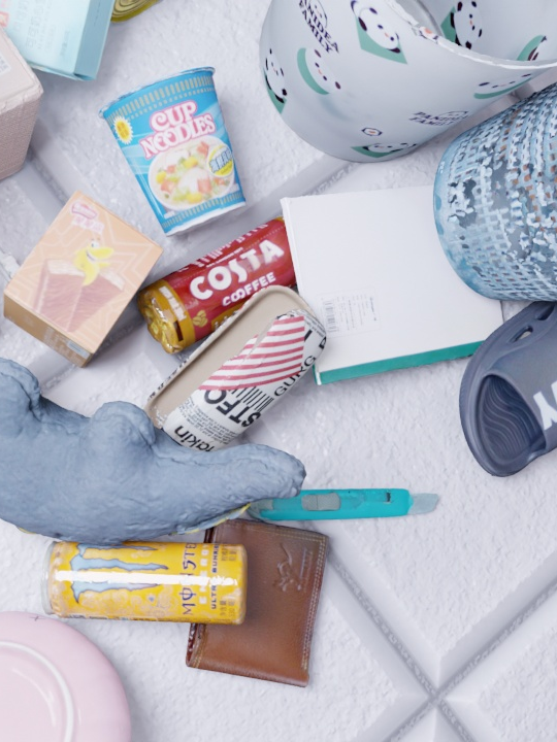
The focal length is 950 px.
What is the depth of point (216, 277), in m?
0.732
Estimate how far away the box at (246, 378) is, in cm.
72.9
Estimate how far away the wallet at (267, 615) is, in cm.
74.8
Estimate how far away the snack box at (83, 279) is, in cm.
70.9
